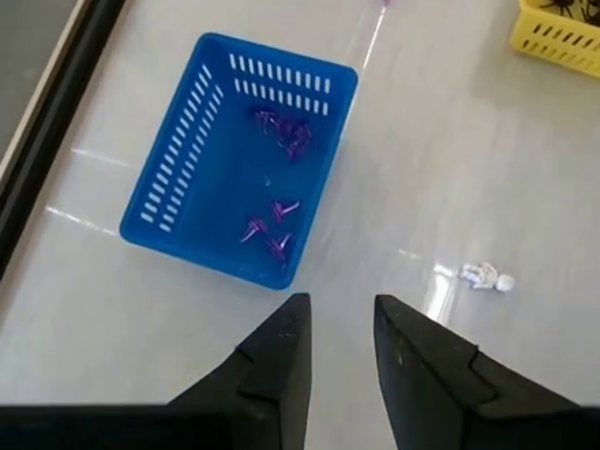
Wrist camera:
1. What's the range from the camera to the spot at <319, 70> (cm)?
30 cm
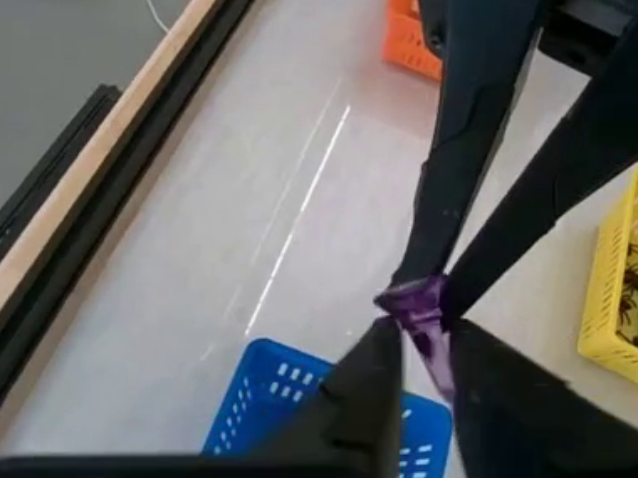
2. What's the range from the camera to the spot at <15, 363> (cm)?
30 cm
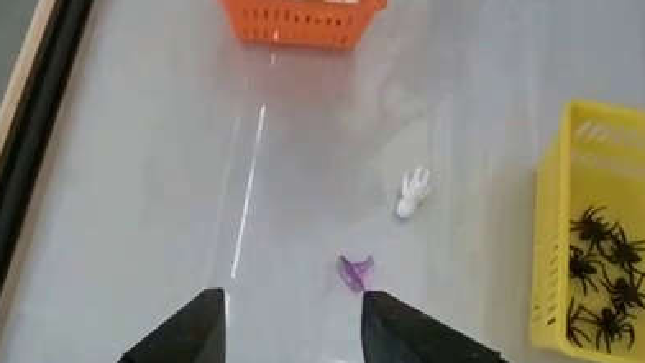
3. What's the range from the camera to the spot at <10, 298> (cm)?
30 cm
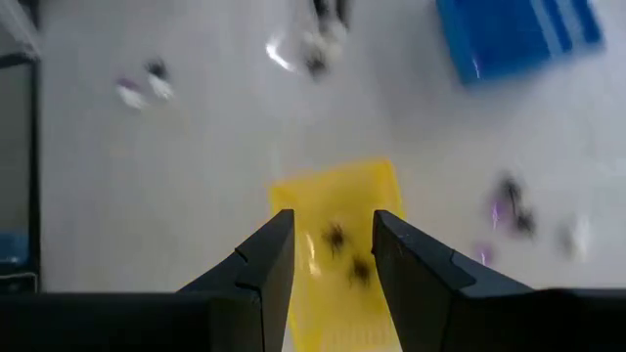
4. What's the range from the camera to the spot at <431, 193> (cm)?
32 cm
